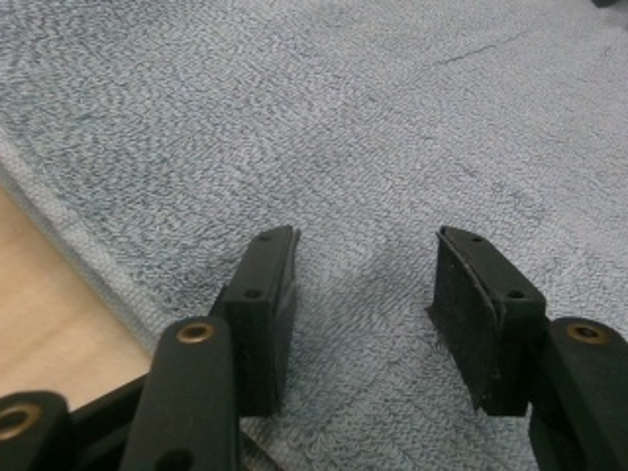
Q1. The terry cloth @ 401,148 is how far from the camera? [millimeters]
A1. Estimated at 153 mm.

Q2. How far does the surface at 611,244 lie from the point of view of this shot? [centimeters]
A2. I'd say 14.8 cm.

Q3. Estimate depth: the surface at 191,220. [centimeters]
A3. Its depth is about 10.6 cm.

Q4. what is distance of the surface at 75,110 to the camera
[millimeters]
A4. The camera is 120 mm from the surface at 75,110.

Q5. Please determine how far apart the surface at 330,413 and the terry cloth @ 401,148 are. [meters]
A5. My estimate is 0.098 m.

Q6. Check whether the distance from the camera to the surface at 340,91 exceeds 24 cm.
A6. Nope.

